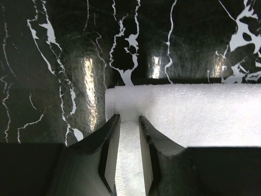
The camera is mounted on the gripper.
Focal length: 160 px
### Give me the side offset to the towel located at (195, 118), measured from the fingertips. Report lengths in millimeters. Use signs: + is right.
65

